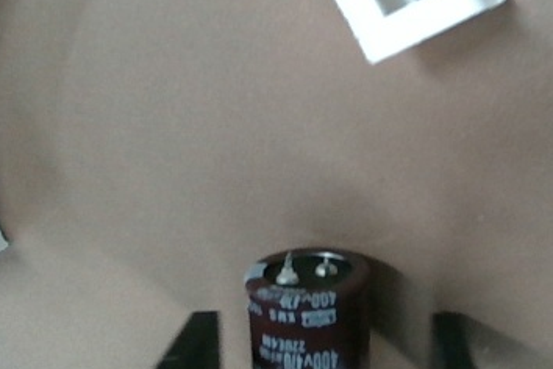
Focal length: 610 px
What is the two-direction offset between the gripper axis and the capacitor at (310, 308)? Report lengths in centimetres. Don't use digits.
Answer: Zero centimetres left, then three centimetres up.
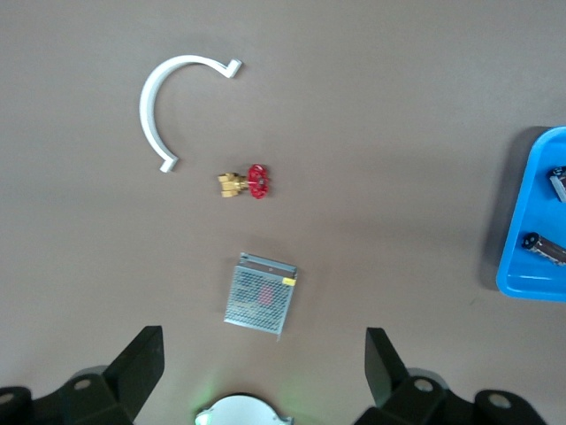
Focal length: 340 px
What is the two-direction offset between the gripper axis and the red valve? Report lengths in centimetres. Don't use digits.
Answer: Three centimetres left, then eight centimetres up.
